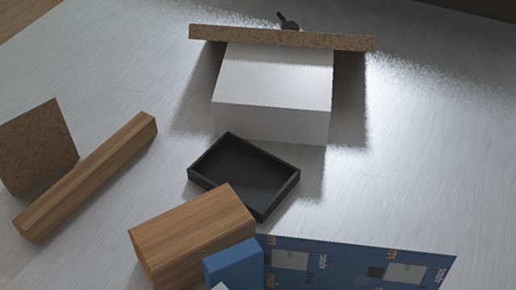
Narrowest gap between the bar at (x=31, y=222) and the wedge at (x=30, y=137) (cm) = 2
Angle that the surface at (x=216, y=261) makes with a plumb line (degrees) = 90
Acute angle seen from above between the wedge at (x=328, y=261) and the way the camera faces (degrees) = 82
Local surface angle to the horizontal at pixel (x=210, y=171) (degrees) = 0
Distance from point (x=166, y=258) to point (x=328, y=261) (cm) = 11
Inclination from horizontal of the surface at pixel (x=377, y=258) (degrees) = 90
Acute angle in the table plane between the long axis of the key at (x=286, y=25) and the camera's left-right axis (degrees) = 67
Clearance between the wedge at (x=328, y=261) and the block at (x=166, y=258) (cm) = 1
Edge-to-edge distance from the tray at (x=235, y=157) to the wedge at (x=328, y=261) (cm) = 3
